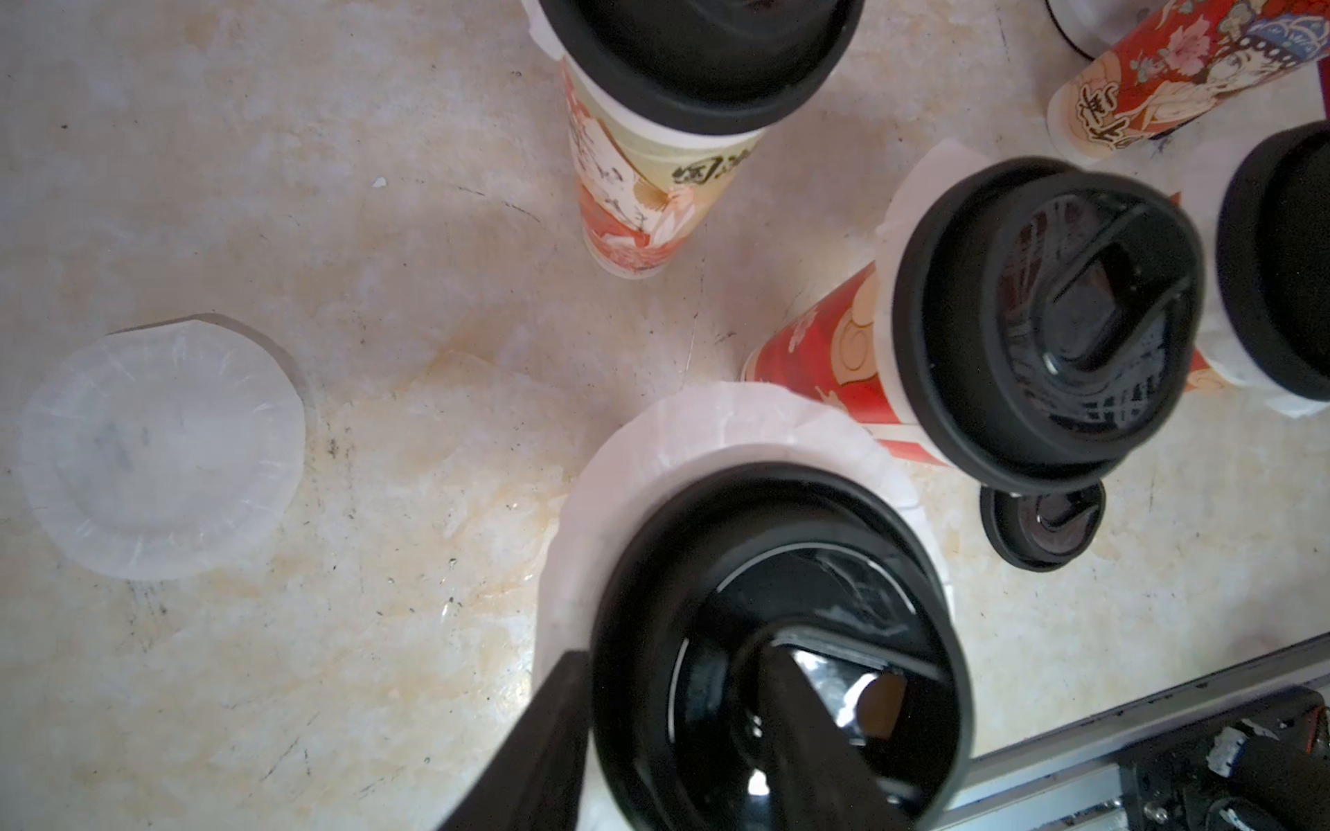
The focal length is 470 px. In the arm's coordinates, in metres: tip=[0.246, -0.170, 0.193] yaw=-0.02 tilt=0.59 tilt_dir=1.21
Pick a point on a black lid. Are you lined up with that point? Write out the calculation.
Black lid: at (713, 67)
Going straight down, the gripper lands at: (672, 674)
Offset right in the image: about 0.011 m
Offset up in the image: about 0.126 m
Image right, in the arm's axes = (cos(yaw), sin(yaw)) = (cos(-0.02), sin(-0.02)) = (1.000, -0.020)
Image up, in the arm's axes = (-sin(yaw), cos(yaw)) = (0.020, 1.000)
Move = offset right * image right + offset up * image up = 0.011 * (1.000, -0.020) + 0.126 * (0.020, 1.000) = (0.014, 0.126) m
Target = tip + move = (0.246, -0.170) + (0.014, 0.126) = (0.260, -0.044) m
Length of the move = sqrt(0.014^2 + 0.126^2) = 0.127 m
Lined up (within 0.02 m)? 0.127 >= 0.02, so no
